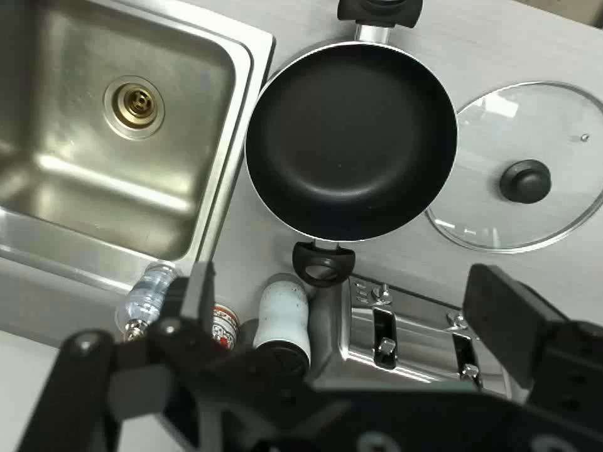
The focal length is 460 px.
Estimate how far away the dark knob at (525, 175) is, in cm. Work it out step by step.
Real size ≈ 5.7 cm
Edge pixels: (525, 160), (525, 203)
Size in pixels = 203 - 160 = 43 px
Distance = focal length × real size / size in pixels = 460 × 5.7 / 43 = 61.0 cm
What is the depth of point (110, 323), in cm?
85.8
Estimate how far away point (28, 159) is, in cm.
90.1
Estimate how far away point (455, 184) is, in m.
0.656
